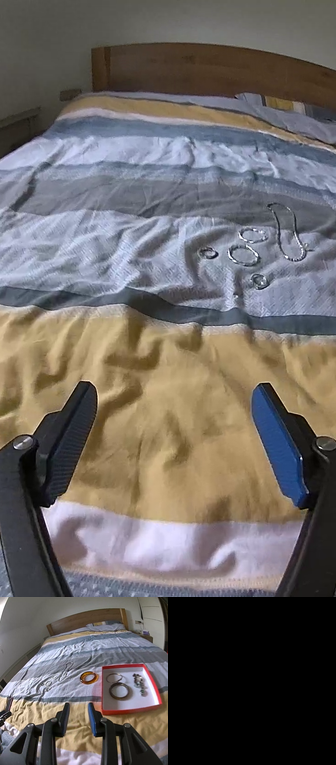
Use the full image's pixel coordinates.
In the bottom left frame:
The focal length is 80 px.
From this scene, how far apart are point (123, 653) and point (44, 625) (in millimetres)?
2038

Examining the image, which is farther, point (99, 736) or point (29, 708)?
point (29, 708)

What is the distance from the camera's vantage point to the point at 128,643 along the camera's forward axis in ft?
1.913

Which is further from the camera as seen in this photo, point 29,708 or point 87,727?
point 29,708

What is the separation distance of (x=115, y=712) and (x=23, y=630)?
2218mm

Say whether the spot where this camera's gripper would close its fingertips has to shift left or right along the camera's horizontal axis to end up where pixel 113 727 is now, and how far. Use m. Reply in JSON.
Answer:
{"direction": "right", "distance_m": 0.038}

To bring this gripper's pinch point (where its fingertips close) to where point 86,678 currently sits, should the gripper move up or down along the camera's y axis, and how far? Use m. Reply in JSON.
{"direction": "up", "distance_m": 0.055}

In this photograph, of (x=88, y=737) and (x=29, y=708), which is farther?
(x=29, y=708)

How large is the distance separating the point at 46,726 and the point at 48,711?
9.43 inches

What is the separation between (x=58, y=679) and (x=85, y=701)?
0.701 feet

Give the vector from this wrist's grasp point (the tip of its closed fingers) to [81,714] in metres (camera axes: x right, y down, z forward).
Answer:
(0.000, 0.065, 0.112)

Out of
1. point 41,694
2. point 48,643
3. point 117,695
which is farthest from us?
point 48,643

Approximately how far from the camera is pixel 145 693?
223 millimetres

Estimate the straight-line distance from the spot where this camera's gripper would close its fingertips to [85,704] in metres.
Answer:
0.141

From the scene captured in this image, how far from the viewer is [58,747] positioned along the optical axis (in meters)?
0.163

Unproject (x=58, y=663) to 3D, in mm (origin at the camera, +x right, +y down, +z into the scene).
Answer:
(-186, -130, 557)

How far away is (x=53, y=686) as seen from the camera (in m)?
0.376

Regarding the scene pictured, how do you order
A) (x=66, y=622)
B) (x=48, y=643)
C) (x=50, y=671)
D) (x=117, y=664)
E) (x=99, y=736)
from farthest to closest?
(x=66, y=622), (x=48, y=643), (x=50, y=671), (x=117, y=664), (x=99, y=736)

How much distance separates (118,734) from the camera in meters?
0.062

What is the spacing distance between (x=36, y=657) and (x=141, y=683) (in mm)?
1152

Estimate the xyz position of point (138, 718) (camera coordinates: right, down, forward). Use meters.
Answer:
(0.166, 0.110, 0.177)

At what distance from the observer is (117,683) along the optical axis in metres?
0.291

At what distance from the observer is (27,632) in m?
1.311

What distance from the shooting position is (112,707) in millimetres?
235

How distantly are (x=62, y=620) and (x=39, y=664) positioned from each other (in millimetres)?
1415

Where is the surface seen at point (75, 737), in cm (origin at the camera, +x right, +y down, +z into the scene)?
(-2.3, 15.7, 18.2)

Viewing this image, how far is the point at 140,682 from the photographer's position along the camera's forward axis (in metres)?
0.258
